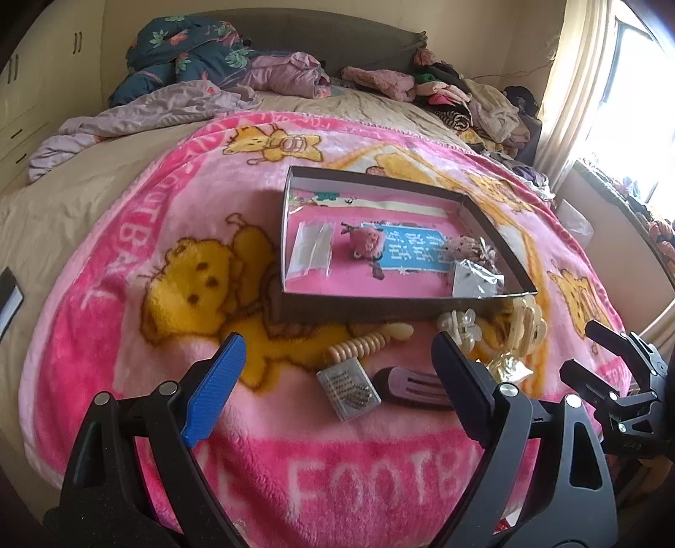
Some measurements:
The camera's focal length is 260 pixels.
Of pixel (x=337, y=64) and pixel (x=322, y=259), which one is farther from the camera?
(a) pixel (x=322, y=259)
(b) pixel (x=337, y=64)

b

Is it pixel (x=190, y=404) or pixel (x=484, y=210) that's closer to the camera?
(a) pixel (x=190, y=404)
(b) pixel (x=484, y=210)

a

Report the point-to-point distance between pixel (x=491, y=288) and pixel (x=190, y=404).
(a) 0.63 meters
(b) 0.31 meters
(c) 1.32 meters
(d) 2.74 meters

b

